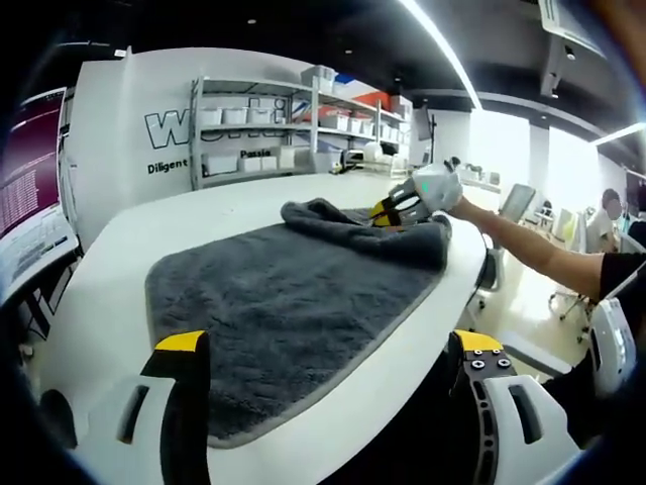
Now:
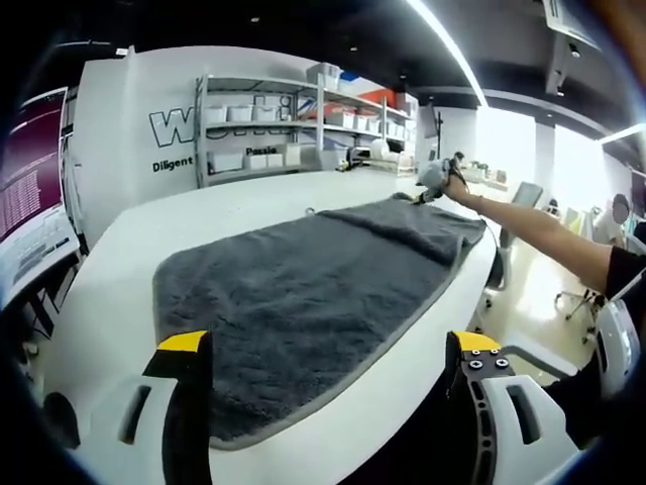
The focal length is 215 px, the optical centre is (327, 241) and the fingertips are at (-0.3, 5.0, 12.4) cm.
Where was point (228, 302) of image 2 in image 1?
[221, 303]
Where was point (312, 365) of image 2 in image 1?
[304, 362]
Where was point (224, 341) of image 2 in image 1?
[218, 340]
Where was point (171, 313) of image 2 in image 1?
[165, 315]
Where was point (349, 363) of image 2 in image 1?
[340, 360]
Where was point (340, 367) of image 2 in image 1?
[332, 364]
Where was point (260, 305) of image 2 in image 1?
[253, 305]
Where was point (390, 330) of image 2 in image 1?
[380, 328]
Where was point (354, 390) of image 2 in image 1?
[345, 386]
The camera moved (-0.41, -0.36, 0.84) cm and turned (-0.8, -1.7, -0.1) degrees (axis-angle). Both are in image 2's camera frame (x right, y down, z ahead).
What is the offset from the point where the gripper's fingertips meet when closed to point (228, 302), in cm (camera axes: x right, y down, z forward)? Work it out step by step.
Same point in image 1: (221, 303)
Lens distortion: too large to triangulate
Depth by eye ≈ 20.9 cm
Right of the camera ≈ -10.9 cm
Down from the camera ≈ 6.6 cm
From the fingertips = (right, down, depth) - fingertips = (-10.9, 6.6, 20.9) - (-0.3, 5.0, 12.4) = (-10.6, 1.6, 8.5) cm
Is that point where the fingertips would close? no
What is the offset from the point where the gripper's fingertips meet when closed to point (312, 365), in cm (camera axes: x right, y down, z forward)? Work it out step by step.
Same point in image 1: (304, 362)
Lens distortion: too large to triangulate
Depth by eye ≈ 14.7 cm
Right of the camera ≈ -1.2 cm
Down from the camera ≈ 9.6 cm
From the fingertips = (right, down, depth) - fingertips = (-1.2, 9.6, 14.7) - (-0.3, 5.0, 12.4) = (-0.9, 4.6, 2.3) cm
Is that point where the fingertips would close? no
